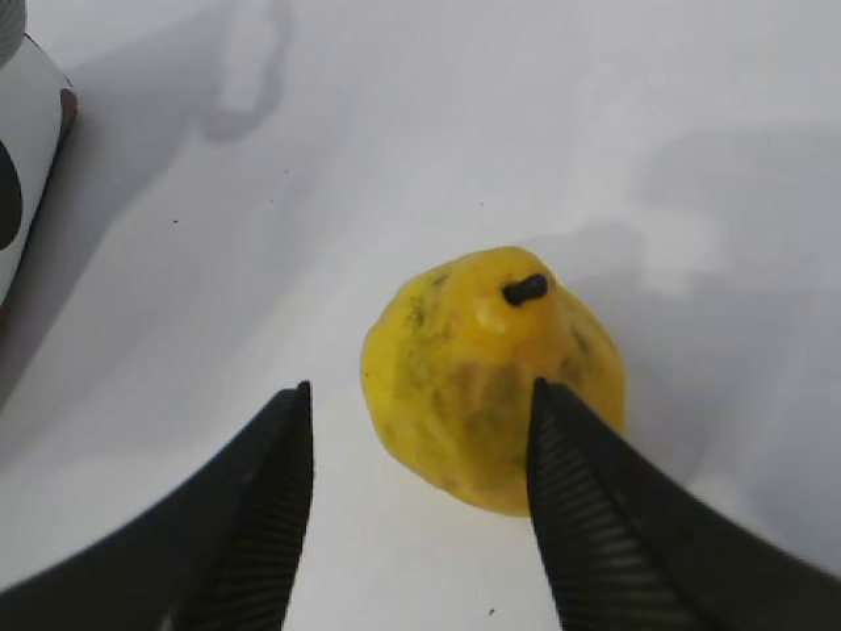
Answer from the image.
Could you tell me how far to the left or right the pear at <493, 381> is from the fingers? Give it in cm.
1.7 cm to the right to line up with the pear at <493, 381>.

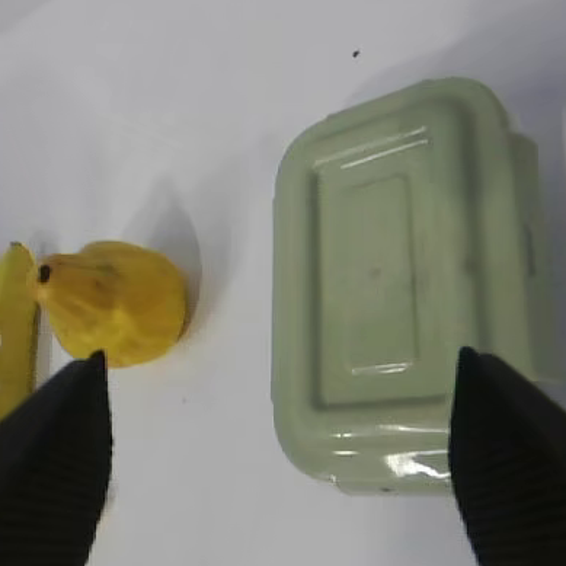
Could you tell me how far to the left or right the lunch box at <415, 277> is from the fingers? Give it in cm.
5.0 cm to the right to line up with the lunch box at <415, 277>.

